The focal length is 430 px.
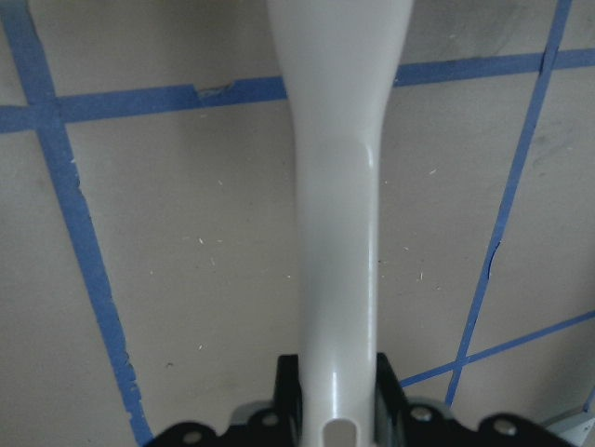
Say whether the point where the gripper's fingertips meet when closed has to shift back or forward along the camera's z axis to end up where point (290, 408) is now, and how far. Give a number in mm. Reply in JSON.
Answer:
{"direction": "back", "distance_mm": 38}

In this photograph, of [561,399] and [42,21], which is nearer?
[42,21]

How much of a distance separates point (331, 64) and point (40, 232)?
141mm

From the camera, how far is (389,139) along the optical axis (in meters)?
0.220

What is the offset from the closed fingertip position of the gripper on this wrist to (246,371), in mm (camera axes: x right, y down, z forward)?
(-44, 32, 106)

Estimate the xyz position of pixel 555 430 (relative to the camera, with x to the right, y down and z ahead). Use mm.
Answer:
(303, 242, 505)

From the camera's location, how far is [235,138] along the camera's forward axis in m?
0.189

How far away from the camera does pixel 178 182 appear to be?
189 millimetres

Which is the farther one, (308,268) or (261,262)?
(261,262)

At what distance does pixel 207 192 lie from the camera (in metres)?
0.197

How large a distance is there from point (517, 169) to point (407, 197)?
79mm

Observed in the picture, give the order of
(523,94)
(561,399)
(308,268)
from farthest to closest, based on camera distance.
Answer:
(561,399) → (523,94) → (308,268)

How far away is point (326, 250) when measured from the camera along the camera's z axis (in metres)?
0.119

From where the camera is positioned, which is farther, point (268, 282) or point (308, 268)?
point (268, 282)

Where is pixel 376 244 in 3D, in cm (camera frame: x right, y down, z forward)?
(2.2, 0.6, 12.3)

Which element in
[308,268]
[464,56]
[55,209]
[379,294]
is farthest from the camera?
[379,294]

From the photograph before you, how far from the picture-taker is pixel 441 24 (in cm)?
19.9

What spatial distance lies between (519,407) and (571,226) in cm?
22.9

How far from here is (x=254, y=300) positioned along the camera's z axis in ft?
0.787

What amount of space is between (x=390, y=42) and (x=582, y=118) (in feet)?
0.724

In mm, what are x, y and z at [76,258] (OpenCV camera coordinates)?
(-97, 15, 189)

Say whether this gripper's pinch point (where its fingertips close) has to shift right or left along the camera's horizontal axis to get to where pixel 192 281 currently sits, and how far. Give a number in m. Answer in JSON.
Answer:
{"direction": "left", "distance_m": 0.066}

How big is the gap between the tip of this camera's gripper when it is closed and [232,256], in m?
0.086

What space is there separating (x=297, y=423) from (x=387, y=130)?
0.146 metres

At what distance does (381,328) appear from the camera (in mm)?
295

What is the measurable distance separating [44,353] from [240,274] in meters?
0.100

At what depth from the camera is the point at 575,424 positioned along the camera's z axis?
516 mm
